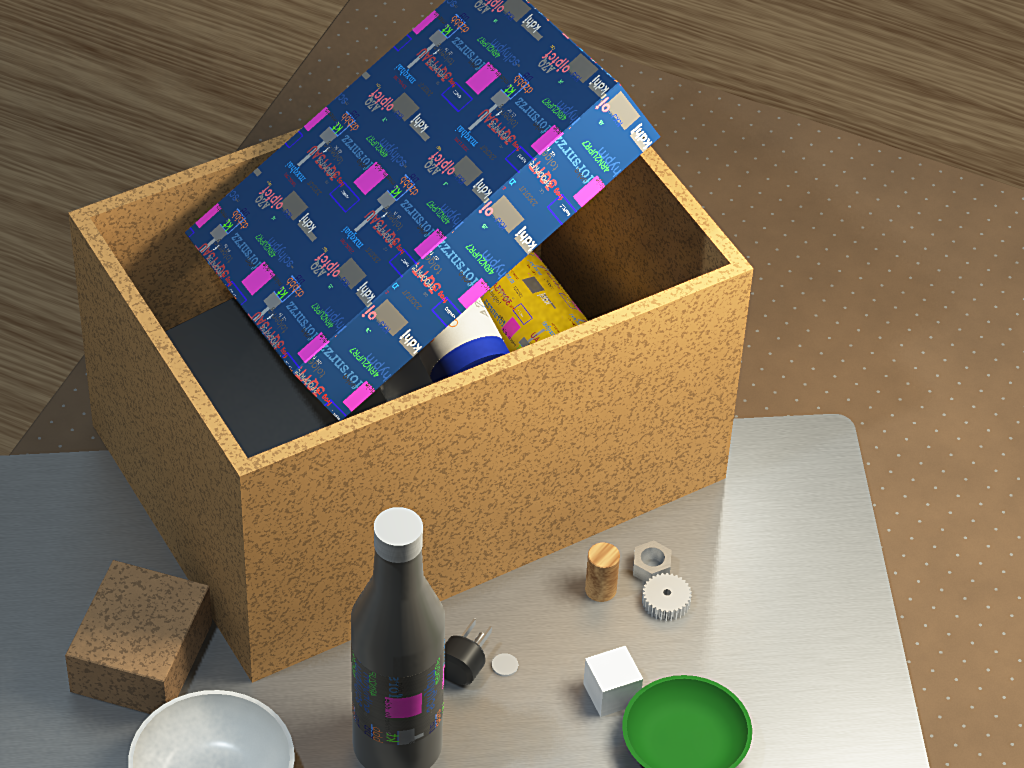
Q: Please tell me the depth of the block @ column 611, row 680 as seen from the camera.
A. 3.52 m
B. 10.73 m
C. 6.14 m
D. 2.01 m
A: D. 2.01 m
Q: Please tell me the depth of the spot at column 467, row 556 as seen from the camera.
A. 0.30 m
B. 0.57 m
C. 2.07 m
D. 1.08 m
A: C. 2.07 m
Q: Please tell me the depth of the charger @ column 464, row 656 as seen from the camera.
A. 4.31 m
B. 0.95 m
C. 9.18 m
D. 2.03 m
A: D. 2.03 m
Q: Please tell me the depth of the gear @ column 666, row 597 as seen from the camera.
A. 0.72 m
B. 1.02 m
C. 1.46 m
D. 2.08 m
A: D. 2.08 m
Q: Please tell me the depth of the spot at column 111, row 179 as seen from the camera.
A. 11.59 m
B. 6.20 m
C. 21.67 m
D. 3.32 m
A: D. 3.32 m
